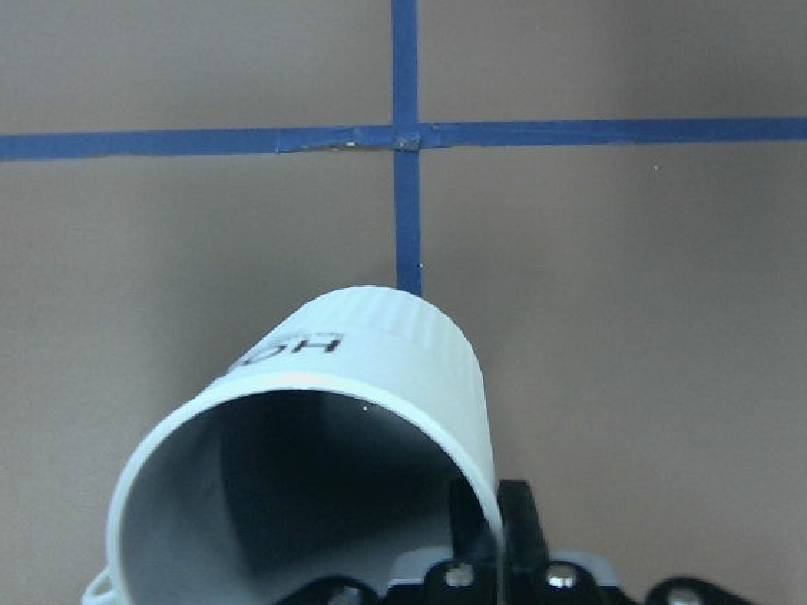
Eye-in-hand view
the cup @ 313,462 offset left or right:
Left by 5.5 cm
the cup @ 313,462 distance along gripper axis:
6.6 cm
